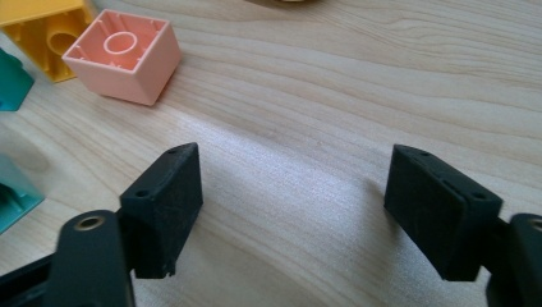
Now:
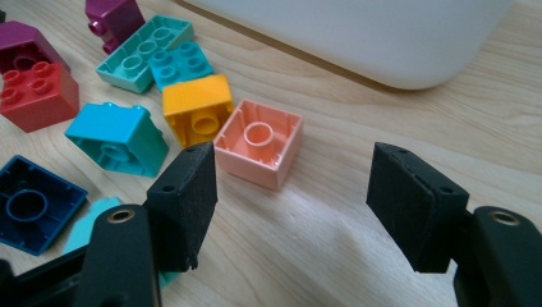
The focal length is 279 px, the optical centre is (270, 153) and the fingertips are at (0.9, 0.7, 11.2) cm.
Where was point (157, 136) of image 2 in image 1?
[14, 66]
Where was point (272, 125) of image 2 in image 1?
[137, 34]
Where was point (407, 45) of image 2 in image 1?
out of view
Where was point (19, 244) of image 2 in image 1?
out of view
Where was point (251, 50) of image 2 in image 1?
out of view
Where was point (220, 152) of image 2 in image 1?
[75, 63]
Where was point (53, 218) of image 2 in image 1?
out of view
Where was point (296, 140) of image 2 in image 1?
[163, 44]
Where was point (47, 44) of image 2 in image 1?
out of view
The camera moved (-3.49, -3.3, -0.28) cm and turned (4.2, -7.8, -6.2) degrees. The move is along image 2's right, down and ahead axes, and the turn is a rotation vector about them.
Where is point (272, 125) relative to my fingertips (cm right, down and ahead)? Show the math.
Same point in image 1: (137, 34)
Lens distortion: small
Without the rotation = (137, 34) rotated by (-4.2, 7.8, 6.2) degrees = (195, 52)
Disparity in x = 195 - 272 = -77 px
Pixels from centre = 195 - 270 = -75 px
Depth = (focal length × move right - pixels from centre × move ahead) / disparity = (279 × (-3.49) - (-75) × (-0.28)) / (-77) = (-973.71 - 21) / (-77) = -994.71 / (-77) = 12.9 cm
Right of the camera = (x - centre x) × depth / focal length = (272 - 270) × 12.9 / 279 = 0.1 cm
Down from the camera = (y - centre y) × depth / focal length = (125 - 153) × 12.9 / 279 = -1.3 cm
From the fingertips = (right, down, depth) - fingertips = (0.1, -1.3, 12.9) - (0.9, 0.7, 11.2) = (-0.8, -2.0, 1.7) cm
Is that point where the fingertips would close? no
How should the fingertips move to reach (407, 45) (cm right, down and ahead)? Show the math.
Same point in image 1: out of view, so can't triangulate
Estimated depth ≈ 12.9 cm
Right of the camera = (x - centre x) × depth / focal length = (407 - 270) × 12.9 / 279 = 6.3 cm
Down from the camera = (y - centre y) × depth / focal length = (45 - 153) × 12.9 / 279 = -5.0 cm
From the fingertips = (right, down, depth) - fingertips = (6.3, -5.0, 12.9) - (0.9, 0.7, 11.2) = (5.4, -5.7, 1.7) cm
Is that point where the fingertips would close? no
